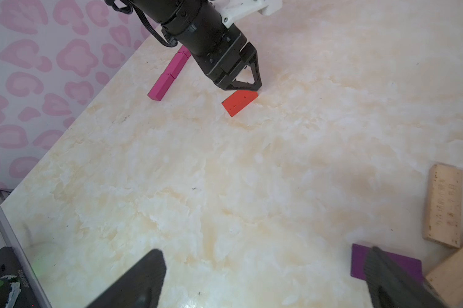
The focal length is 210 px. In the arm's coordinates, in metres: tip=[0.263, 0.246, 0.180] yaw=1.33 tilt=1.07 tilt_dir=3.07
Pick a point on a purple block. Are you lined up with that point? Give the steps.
Purple block: at (357, 261)
Going straight down, the gripper lands at: (306, 276)
Error right in the image: about 0.054 m
Error up in the image: about 0.012 m
Image right, in the arm's axes = (cos(yaw), sin(yaw)) = (cos(1.33), sin(1.33)) = (0.238, 0.971)
Image up, in the arm's axes = (-sin(yaw), cos(yaw)) = (-0.971, 0.238)
Move = error right * image right + error up * image up = 0.054 * (0.238, 0.971) + 0.012 * (-0.971, 0.238) = (0.001, 0.055) m
New position = tip + move = (0.263, 0.246) + (0.001, 0.055) = (0.264, 0.301) m
Distance to move = sqrt(0.001^2 + 0.055^2) = 0.055 m
Lined up (within 0.02 m)? 0.055 >= 0.02, so no
